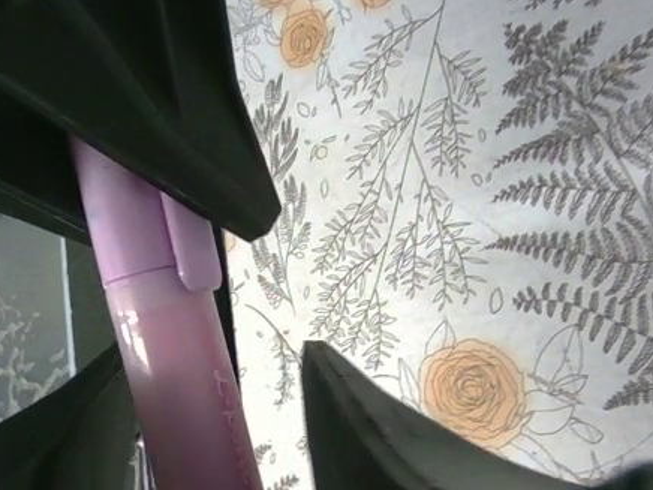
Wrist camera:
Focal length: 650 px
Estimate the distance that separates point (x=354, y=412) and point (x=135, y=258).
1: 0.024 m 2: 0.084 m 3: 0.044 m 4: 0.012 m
3
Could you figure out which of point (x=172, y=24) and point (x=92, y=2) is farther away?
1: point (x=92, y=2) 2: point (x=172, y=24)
2
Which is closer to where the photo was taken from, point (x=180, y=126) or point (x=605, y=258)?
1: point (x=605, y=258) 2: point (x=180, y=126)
2
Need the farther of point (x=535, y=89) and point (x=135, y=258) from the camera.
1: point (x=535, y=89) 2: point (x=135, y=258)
1
